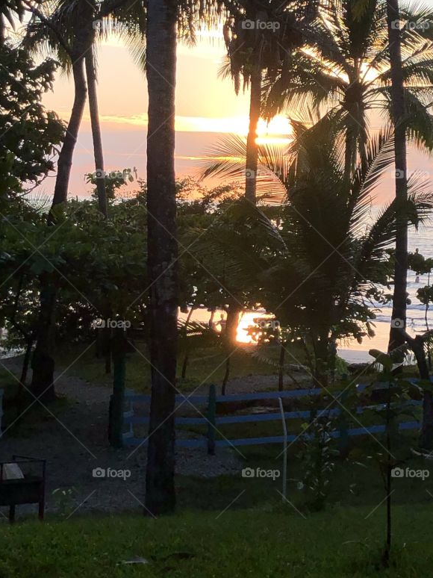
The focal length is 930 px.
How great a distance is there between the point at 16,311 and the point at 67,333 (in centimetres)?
845

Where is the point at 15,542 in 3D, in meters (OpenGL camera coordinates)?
(-1.67, -2.11, -7.83)

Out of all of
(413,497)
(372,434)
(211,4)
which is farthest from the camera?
(211,4)

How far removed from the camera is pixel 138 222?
78.7 ft

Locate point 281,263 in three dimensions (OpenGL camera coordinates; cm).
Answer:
(94, 36, -1351)

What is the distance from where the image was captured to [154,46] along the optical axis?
10768mm

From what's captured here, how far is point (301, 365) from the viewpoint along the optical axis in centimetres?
1524

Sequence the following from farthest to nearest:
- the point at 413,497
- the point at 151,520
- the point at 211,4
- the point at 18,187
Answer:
1. the point at 211,4
2. the point at 413,497
3. the point at 151,520
4. the point at 18,187

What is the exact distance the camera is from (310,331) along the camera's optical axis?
13891 millimetres

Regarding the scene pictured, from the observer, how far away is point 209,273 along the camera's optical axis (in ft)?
58.3

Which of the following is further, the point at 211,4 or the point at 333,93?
the point at 333,93

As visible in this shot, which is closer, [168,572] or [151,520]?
[168,572]

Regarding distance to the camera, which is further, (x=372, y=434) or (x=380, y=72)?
(x=380, y=72)

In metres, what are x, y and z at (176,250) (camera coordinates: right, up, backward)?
(-0.47, 0.45, -10.93)

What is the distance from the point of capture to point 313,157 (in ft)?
44.8

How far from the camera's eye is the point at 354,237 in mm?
13622

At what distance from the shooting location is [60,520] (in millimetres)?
10706

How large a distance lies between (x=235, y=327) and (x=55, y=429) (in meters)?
4.23

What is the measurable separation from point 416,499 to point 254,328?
5073 millimetres

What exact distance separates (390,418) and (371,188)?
6.33 m

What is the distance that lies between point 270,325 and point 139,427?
4014 mm

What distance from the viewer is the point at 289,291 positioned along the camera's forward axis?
13.6 m

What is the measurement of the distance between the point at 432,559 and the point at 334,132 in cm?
980
